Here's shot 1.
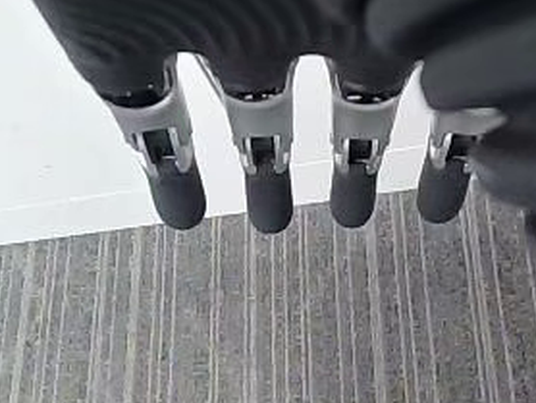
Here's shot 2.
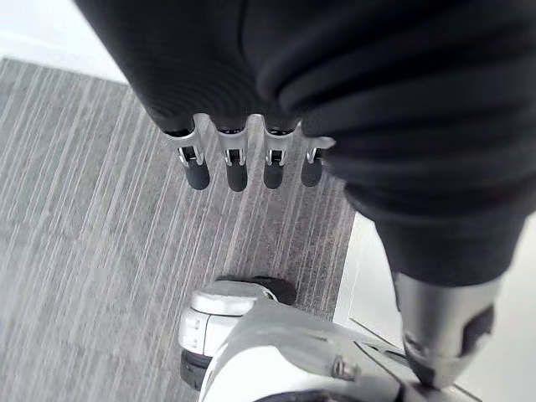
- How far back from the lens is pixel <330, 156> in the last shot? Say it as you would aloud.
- seven centimetres
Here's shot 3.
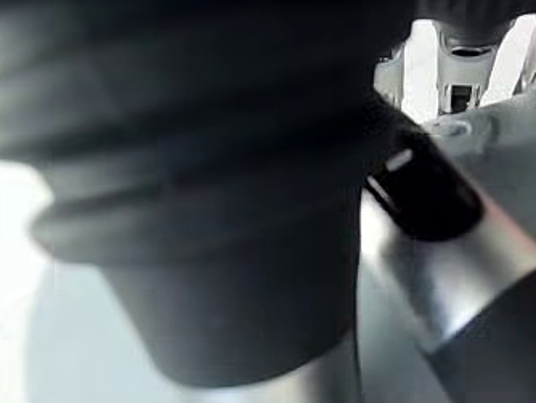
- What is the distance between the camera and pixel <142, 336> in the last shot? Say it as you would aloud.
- six centimetres
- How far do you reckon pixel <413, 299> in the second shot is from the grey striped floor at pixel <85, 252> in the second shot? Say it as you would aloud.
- sixty-six centimetres
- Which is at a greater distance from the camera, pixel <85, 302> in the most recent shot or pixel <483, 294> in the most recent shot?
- pixel <85, 302> in the most recent shot
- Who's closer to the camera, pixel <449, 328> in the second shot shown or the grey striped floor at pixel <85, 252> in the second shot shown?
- pixel <449, 328> in the second shot shown
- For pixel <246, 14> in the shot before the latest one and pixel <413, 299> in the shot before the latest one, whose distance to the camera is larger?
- pixel <413, 299> in the shot before the latest one
